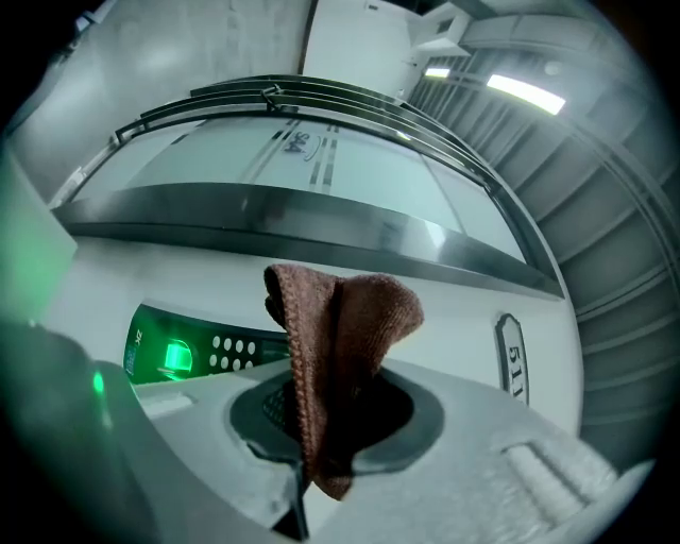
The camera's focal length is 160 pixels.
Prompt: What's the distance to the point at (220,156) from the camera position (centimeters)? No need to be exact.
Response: Approximately 34 centimeters

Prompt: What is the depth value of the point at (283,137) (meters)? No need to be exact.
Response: Approximately 0.45 meters

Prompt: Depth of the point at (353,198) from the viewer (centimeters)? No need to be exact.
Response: Approximately 35 centimeters

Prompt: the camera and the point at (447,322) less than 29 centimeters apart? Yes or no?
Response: Yes

